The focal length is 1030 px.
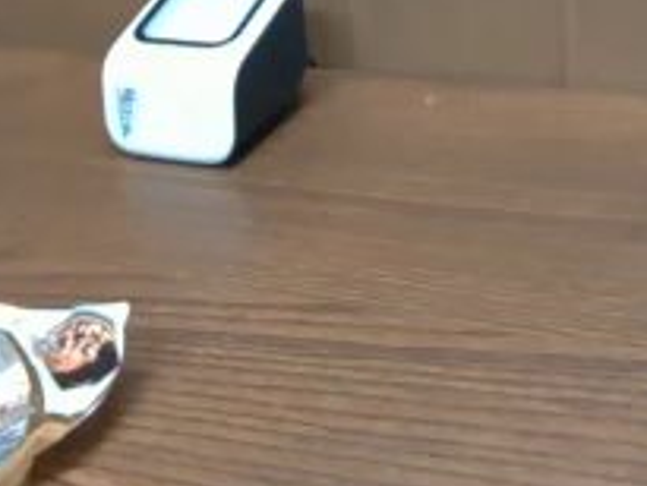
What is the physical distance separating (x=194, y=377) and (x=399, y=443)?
9.5 centimetres

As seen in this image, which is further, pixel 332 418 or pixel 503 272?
pixel 503 272

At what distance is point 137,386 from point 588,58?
0.354 metres

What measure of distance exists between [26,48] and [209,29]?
0.902 ft

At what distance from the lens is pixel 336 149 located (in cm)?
59.7

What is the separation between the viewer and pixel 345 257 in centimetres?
49.6

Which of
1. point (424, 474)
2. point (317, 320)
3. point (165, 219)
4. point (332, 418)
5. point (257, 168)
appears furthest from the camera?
point (257, 168)

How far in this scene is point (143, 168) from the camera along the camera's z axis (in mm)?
605

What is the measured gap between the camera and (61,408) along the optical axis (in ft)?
1.194

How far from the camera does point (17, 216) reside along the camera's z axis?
572 millimetres

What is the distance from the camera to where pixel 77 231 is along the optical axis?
0.546 metres

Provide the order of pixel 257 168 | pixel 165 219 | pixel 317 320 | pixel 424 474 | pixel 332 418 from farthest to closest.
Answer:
pixel 257 168 > pixel 165 219 > pixel 317 320 > pixel 332 418 > pixel 424 474

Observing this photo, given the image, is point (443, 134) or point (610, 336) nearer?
point (610, 336)

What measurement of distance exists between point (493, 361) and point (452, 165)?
0.578 ft

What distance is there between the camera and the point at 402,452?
0.377 metres

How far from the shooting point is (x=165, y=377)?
43.4 cm

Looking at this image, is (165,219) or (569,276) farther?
(165,219)

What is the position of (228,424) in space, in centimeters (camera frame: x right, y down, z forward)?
(-3.4, 6.8, 40.3)

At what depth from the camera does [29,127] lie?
676 mm

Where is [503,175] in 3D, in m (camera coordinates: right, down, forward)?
(0.098, -0.037, 0.547)

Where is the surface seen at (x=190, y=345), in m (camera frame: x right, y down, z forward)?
(-0.055, 0.042, 0.448)

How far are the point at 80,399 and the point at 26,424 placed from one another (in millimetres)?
29
